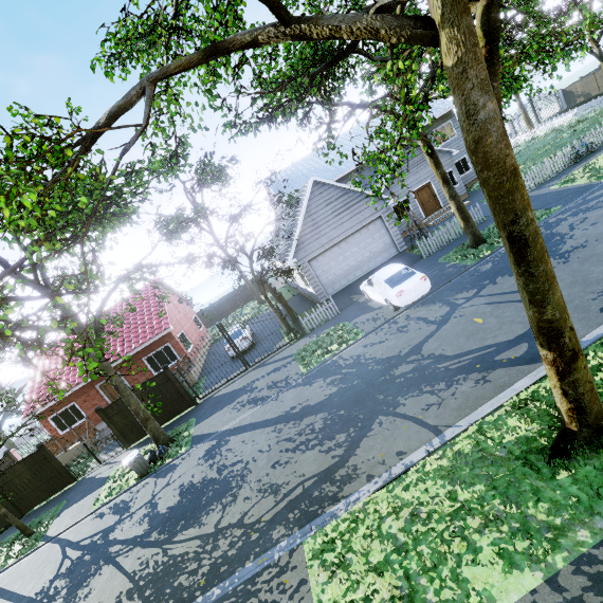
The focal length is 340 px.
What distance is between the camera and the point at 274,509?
7.67m

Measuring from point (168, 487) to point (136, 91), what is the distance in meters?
11.5

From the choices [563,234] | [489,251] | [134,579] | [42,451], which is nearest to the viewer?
[134,579]

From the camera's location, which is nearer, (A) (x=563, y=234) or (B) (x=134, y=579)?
(B) (x=134, y=579)

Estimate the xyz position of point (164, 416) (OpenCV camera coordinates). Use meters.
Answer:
(-6.97, 5.87, 16.93)

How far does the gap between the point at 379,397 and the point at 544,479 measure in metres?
4.64

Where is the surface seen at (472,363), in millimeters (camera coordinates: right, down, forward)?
(4319, 1592, 8565)

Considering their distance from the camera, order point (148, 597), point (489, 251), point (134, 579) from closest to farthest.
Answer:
point (148, 597)
point (134, 579)
point (489, 251)

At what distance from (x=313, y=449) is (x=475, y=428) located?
4087 millimetres

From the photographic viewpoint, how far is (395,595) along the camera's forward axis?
472 centimetres

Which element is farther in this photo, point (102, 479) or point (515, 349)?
point (102, 479)

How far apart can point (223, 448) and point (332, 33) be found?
11.7 meters

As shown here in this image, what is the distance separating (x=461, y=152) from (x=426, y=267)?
16.9 metres

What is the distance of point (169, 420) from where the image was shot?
1700 centimetres

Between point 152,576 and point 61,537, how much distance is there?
291 inches

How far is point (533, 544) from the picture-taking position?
439 cm

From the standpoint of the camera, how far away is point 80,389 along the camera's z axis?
841 inches

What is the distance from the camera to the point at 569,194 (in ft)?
50.7

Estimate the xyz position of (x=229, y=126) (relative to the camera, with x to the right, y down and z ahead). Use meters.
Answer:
(-2.16, -5.18, 10.23)

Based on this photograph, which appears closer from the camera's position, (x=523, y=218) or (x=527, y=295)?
(x=523, y=218)

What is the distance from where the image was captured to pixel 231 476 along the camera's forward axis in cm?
982

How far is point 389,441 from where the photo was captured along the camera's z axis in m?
7.65

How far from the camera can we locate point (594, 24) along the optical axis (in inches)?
279
